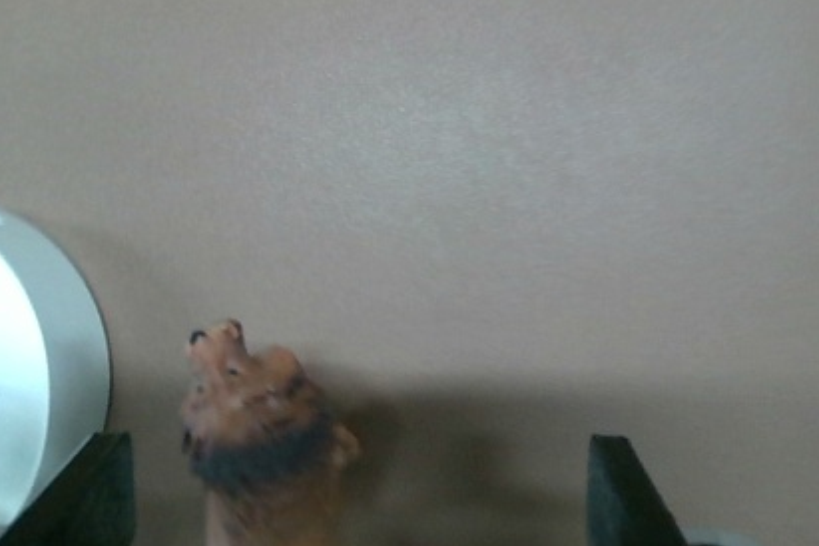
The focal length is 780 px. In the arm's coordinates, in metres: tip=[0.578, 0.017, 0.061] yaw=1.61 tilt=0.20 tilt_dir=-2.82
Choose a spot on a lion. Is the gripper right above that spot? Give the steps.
Lion: pixel (258, 473)
Going straight down, the gripper lands at: (390, 390)
Offset right in the picture ≈ -0.024 m
Offset up in the picture ≈ -0.007 m
Picture right, in the arm's axes = (cos(yaw), sin(yaw)) = (cos(1.61), sin(1.61)) = (-0.039, 0.999)
Picture up, in the arm's axes = (-sin(yaw), cos(yaw)) = (-0.999, -0.039)
Move = offset right × picture right + offset up × picture up = -0.024 × (-0.039, 0.999) + (-0.007) × (-0.999, -0.039) = (0.008, -0.024) m
Goal = tip + move = (0.578, 0.017) + (0.008, -0.024) = (0.586, -0.007) m
Distance to move = √(0.008² + (-0.024)²) = 0.025 m
Lined up (within 0.02 m)? 0.025 ≥ 0.02, so no
